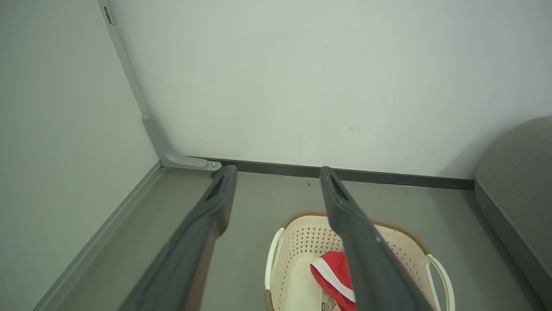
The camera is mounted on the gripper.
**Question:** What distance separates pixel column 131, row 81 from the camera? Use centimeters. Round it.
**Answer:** 55

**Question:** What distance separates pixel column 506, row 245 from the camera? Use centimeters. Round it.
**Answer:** 51

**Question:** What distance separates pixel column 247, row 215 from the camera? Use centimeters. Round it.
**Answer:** 63

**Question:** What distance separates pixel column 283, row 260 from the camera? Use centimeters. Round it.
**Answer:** 46

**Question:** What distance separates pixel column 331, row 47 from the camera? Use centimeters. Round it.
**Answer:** 49

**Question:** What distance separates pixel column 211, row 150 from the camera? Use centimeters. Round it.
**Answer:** 73

